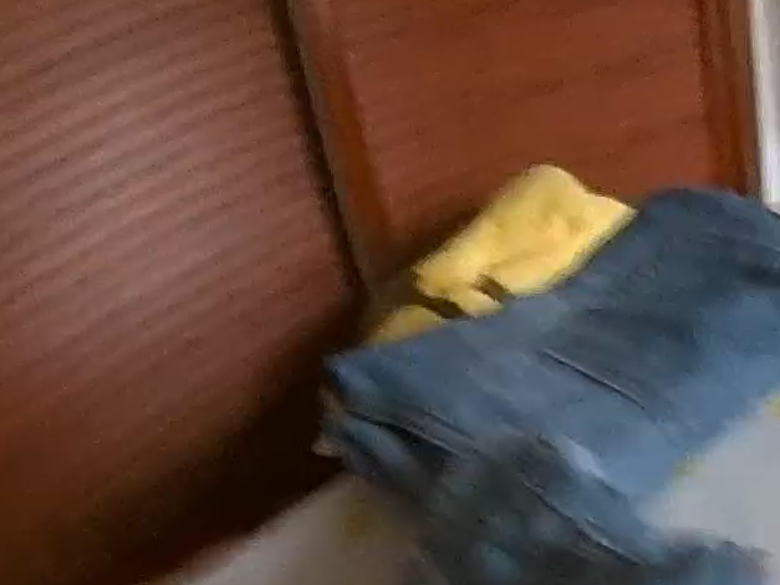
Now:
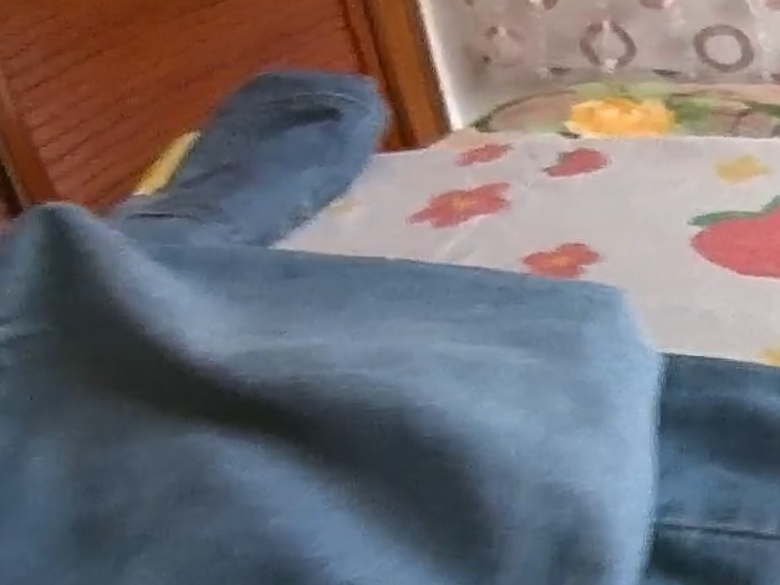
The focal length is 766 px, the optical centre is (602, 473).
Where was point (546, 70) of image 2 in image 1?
out of view
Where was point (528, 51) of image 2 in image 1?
out of view
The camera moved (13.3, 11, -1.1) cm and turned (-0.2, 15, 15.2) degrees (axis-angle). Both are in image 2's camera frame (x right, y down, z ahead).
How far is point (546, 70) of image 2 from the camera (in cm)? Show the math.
Same point in image 1: out of view, so can't triangulate
Estimated depth ≈ 201.0 cm
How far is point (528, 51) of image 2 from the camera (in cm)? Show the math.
Same point in image 1: out of view, so can't triangulate
Estimated depth ≈ 198.2 cm
